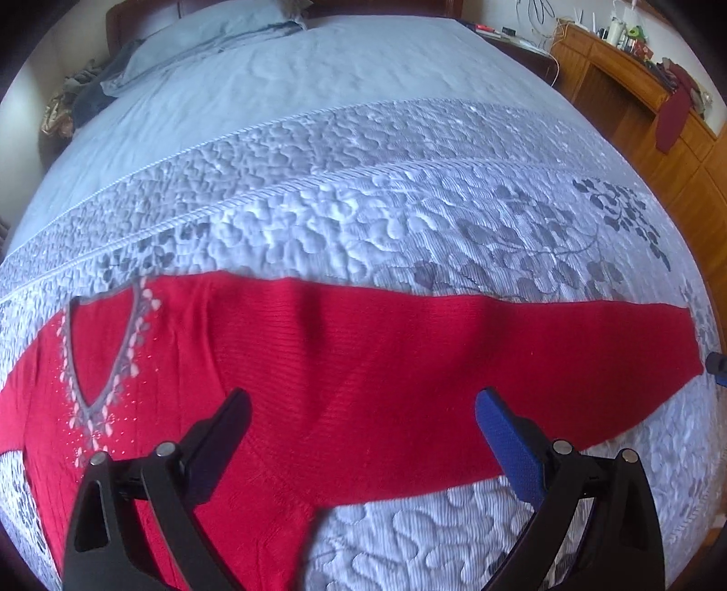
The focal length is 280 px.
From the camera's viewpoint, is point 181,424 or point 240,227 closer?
point 181,424

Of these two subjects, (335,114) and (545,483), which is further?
(335,114)

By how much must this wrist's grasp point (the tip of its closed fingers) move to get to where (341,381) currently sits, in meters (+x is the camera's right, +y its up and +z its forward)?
(-0.013, -0.009, 0.037)

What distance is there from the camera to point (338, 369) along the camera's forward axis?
170 millimetres

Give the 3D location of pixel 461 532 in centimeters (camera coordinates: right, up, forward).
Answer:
(6.0, -13.5, 12.1)

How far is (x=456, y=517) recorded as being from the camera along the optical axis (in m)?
0.126

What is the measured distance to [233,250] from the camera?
8.84 inches

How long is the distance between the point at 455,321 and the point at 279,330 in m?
0.117

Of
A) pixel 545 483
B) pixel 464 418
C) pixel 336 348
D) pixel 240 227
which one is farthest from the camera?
pixel 240 227

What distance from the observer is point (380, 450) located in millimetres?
149

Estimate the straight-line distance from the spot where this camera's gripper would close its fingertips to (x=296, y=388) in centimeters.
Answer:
5.8

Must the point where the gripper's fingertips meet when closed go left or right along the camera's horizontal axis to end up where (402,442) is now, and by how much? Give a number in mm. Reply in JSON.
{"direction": "right", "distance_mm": 24}

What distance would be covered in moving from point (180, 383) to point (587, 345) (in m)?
0.309

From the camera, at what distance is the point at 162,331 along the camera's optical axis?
0.196 m

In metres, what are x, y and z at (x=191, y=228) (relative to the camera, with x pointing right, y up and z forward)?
(-0.179, 0.085, 0.244)

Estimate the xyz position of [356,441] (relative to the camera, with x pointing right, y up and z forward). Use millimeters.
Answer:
(-3, -78, 152)

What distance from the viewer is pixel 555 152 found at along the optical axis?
0.853 feet

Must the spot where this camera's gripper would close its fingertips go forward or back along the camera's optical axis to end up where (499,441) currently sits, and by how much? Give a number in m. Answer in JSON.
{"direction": "back", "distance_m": 0.046}

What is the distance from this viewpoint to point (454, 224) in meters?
0.212

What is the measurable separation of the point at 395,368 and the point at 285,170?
9.05 inches

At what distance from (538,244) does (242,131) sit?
1.288 feet

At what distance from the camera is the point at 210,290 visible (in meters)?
0.204

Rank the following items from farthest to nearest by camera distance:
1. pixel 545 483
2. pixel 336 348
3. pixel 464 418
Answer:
pixel 336 348 → pixel 464 418 → pixel 545 483

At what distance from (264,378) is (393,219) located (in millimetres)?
155

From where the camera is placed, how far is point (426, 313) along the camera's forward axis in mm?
179

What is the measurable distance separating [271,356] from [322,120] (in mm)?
301

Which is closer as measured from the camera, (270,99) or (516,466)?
(516,466)
